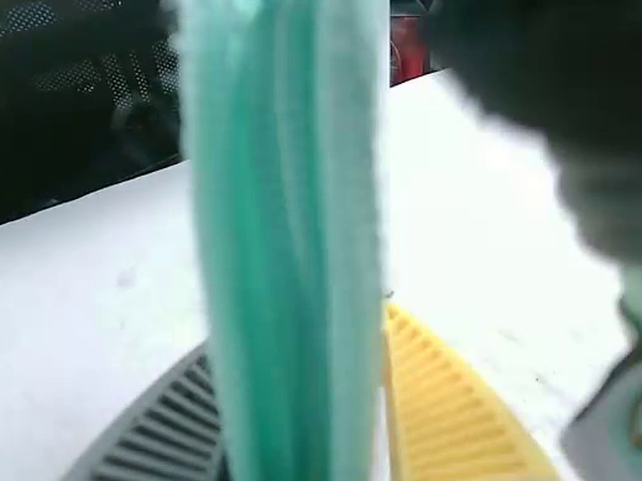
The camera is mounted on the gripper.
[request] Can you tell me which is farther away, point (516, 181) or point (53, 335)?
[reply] Point (516, 181).
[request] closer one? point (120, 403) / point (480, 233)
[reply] Point (120, 403).
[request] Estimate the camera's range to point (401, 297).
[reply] Roughly 33.7 centimeters.
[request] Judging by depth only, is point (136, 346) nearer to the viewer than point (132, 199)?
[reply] Yep.
